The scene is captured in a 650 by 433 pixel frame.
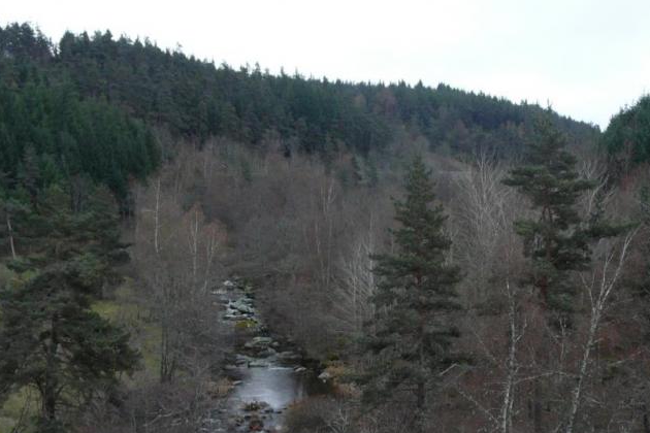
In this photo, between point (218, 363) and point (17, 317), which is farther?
point (218, 363)

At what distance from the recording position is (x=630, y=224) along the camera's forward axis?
17036 millimetres

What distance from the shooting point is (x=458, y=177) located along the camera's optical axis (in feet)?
163

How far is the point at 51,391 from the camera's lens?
1836 centimetres

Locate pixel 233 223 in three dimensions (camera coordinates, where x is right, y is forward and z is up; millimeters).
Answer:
(-8596, 58291, -670)

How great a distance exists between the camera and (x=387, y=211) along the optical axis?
45228mm

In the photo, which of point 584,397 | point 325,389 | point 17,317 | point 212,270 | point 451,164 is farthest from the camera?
point 451,164

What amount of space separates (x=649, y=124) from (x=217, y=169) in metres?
43.9

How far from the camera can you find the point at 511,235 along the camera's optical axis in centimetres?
3056

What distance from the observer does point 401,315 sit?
63.0ft

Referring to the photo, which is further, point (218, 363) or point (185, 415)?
point (218, 363)

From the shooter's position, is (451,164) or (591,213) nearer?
(591,213)

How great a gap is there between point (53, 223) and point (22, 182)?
1555 inches

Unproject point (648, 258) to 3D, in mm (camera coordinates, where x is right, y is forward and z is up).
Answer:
(10471, 19849, -1362)

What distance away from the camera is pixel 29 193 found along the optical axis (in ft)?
169

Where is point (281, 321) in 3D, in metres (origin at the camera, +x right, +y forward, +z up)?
(-2.75, 38.63, -6.61)

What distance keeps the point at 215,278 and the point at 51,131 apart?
34851 mm

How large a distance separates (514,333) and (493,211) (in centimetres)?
2341

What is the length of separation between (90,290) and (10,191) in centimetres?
3818

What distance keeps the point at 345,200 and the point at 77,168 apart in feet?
86.1

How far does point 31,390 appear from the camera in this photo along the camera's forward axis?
1738 centimetres

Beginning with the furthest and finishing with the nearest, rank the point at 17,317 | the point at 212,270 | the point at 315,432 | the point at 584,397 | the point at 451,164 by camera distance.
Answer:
1. the point at 451,164
2. the point at 212,270
3. the point at 315,432
4. the point at 17,317
5. the point at 584,397

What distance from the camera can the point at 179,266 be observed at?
33.9 metres
